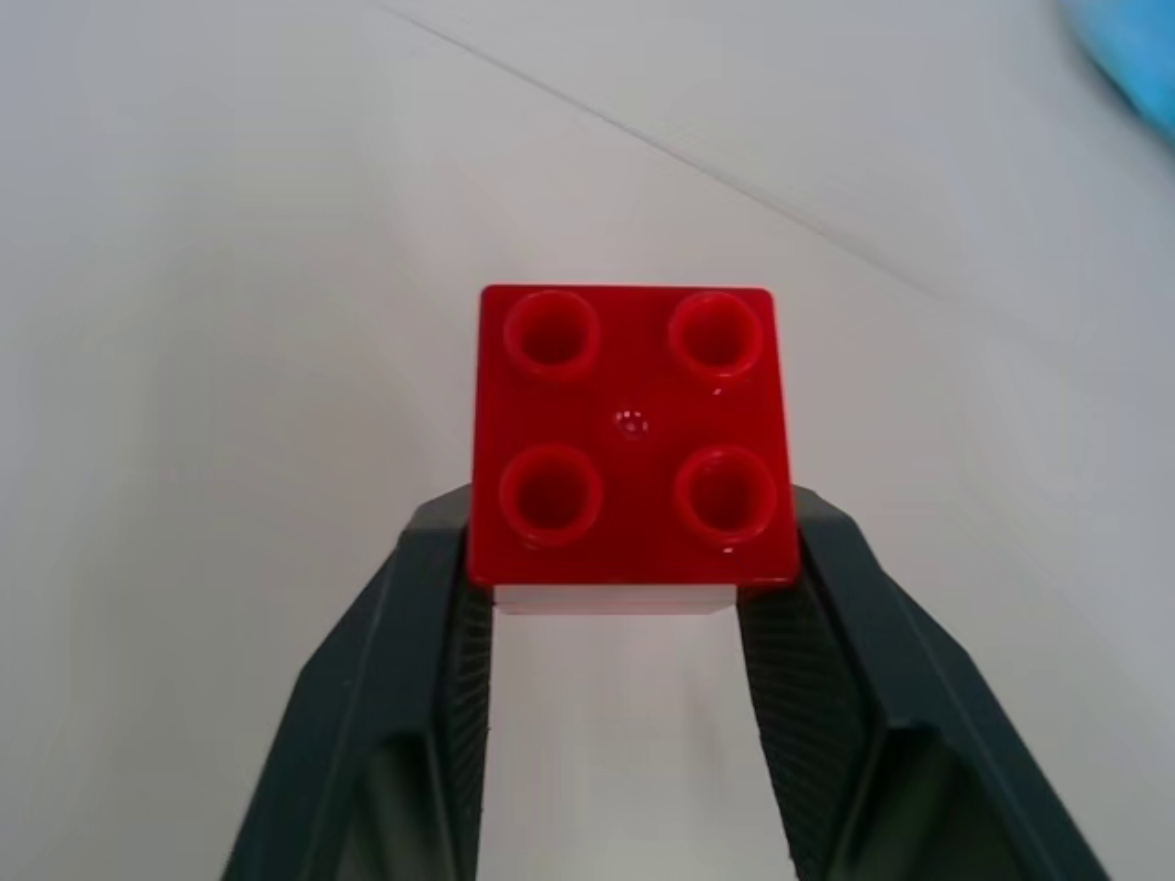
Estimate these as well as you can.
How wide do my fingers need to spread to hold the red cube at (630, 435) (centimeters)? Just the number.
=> 3.1
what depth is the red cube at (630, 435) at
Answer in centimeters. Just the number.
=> 7.3
